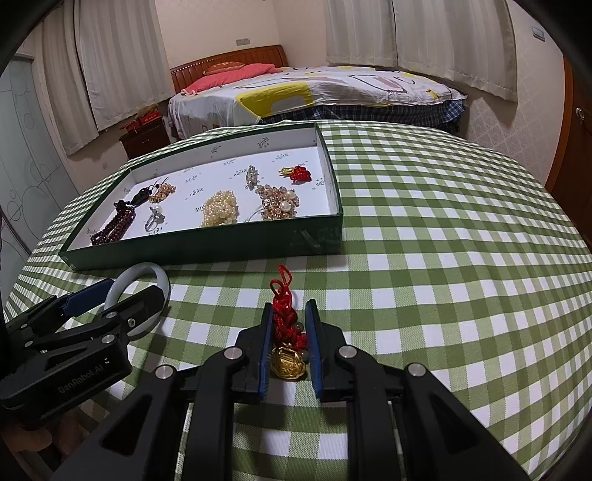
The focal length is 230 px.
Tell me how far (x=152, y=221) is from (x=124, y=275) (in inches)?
3.43

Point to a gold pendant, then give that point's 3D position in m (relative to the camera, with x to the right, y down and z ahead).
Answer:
(287, 360), at (0.000, 0.053, 0.105)

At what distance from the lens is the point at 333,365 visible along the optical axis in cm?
7.1

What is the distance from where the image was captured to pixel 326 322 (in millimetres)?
126

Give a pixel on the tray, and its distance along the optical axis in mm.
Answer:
(207, 244), 155 mm

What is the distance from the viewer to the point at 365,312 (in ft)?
0.414

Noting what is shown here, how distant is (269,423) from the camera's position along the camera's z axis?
3.57 inches

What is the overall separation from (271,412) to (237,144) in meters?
0.319

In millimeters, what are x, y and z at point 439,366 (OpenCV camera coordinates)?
(84, 62, 93)

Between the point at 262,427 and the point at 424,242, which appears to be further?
the point at 424,242

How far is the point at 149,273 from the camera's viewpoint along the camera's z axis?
173 mm

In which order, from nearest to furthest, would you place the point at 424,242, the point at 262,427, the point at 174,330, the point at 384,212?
the point at 262,427 < the point at 174,330 < the point at 424,242 < the point at 384,212

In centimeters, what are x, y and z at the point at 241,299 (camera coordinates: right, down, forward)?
(-3.1, 3.0, 14.5)

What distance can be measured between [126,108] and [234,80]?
116.5 cm

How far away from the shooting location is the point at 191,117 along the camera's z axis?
0.945 meters

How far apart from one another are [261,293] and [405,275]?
9.7cm

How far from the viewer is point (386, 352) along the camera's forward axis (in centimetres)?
10.7

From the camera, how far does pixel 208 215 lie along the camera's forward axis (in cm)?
20.1

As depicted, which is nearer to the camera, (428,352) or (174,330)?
(428,352)
